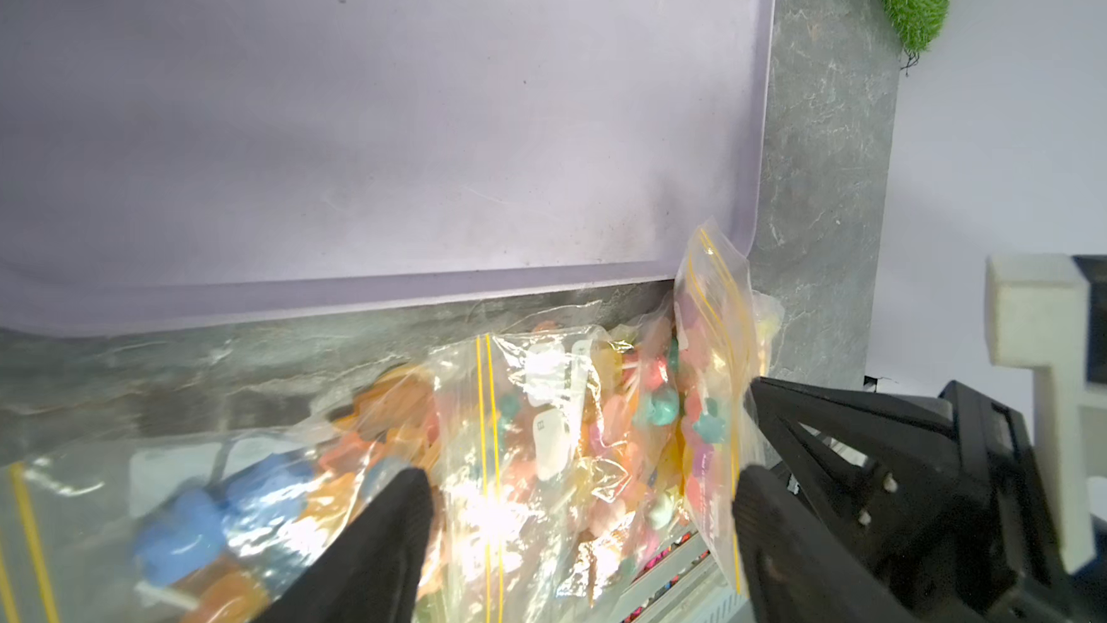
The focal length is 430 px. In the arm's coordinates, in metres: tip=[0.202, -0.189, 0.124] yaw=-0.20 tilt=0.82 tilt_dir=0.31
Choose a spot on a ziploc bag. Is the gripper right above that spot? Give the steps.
Ziploc bag: pixel (713, 302)
Where the gripper would land: (396, 365)
Gap right in the image ≈ 0.151 m
Gap up in the image ≈ 0.009 m
Image right, in the arm's axes = (cos(yaw), sin(yaw)) = (cos(-0.20), sin(-0.20)) = (0.980, -0.199)
Image up, in the arm's axes = (-sin(yaw), cos(yaw)) = (0.199, 0.980)
Move = gap right × image right + gap up × image up = 0.151 × (0.980, -0.199) + 0.009 × (0.199, 0.980) = (0.150, -0.021) m
New position = tip + move = (0.202, -0.189) + (0.150, -0.021) = (0.352, -0.210) m
Length of the move = √(0.150² + (-0.021)²) = 0.151 m
Lined up (within 0.02 m)? 0.151 ≥ 0.02, so no
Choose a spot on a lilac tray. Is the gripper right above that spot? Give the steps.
Lilac tray: pixel (322, 94)
Where the gripper would land: (396, 365)
Gap right in the image ≈ -0.021 m
Gap up in the image ≈ 0.095 m
Image right, in the arm's axes = (cos(yaw), sin(yaw)) = (cos(-0.20), sin(-0.20)) = (0.980, -0.199)
Image up, in the arm's axes = (-sin(yaw), cos(yaw)) = (0.199, 0.980)
Move = gap right × image right + gap up × image up = -0.021 × (0.980, -0.199) + 0.095 × (0.199, 0.980) = (-0.002, 0.097) m
New position = tip + move = (0.202, -0.189) + (-0.002, 0.097) = (0.200, -0.092) m
Length of the move = √((-0.002)² + 0.097²) = 0.097 m
Lined up (within 0.02 m)? 0.097 ≥ 0.02, so no
